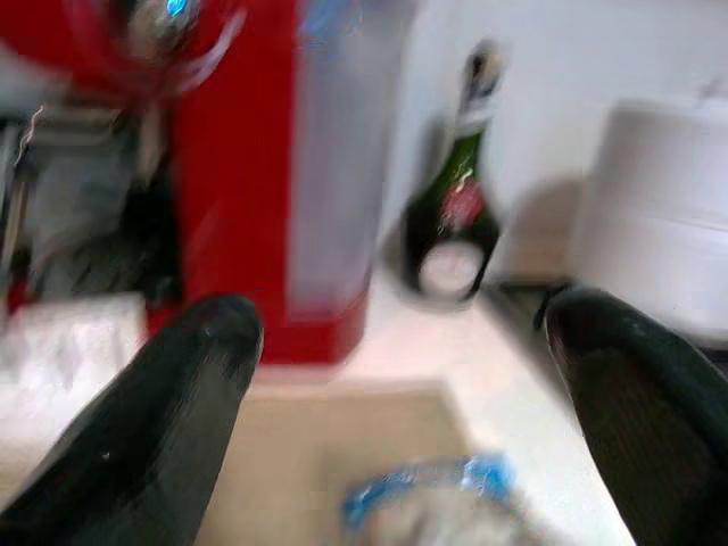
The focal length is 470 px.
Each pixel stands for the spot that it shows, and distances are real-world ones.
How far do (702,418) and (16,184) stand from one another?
0.363m

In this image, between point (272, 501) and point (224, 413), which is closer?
point (224, 413)

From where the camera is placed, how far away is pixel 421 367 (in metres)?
0.382

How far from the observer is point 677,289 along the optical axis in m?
0.366

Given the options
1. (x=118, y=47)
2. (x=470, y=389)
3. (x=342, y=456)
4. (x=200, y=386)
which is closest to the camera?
(x=200, y=386)

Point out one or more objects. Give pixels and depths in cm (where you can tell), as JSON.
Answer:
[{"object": "bag", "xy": [439, 499], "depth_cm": 26.0}, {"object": "red coffee machine", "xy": [250, 171]}]

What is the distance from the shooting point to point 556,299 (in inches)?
3.99

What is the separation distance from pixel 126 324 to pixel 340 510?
0.177m

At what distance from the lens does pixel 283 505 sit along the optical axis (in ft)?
0.814

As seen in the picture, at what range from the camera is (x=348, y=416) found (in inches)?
12.50

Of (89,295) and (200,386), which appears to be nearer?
(200,386)

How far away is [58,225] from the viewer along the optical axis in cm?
31.0

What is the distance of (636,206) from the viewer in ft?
1.262

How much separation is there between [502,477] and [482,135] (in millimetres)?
299

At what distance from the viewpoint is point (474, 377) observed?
38.0 centimetres

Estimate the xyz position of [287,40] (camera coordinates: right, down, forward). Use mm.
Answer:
(-42, -122, 240)

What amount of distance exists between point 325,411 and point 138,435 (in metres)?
0.273

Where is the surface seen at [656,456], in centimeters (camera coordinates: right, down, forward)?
(4.2, 2.6, 6.7)
